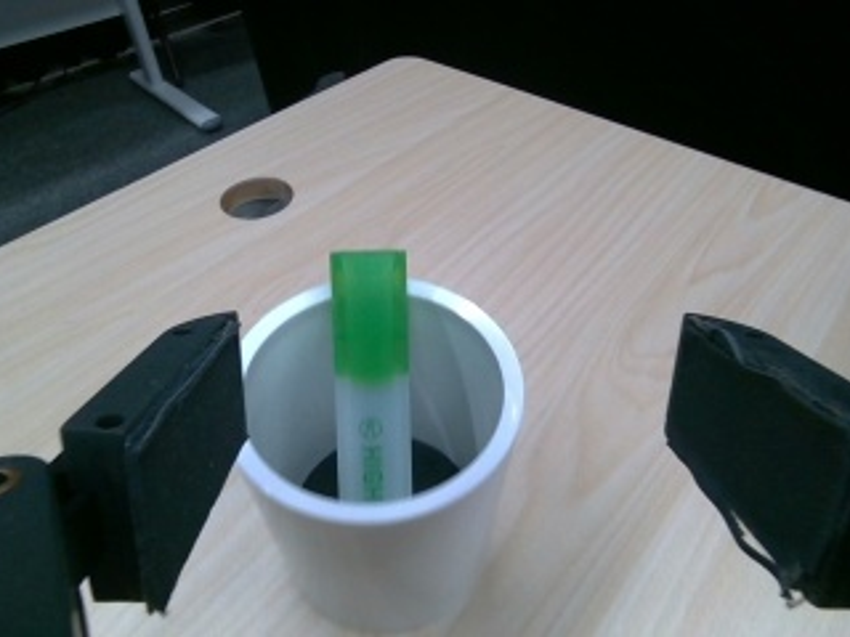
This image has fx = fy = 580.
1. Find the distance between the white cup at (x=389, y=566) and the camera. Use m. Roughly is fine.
It's 0.16 m away.
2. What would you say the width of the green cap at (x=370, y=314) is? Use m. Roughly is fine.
Close to 0.02 m.
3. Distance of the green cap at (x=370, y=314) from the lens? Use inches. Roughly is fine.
About 7 in.
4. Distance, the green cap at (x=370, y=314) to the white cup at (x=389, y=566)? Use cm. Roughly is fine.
It's about 7 cm.
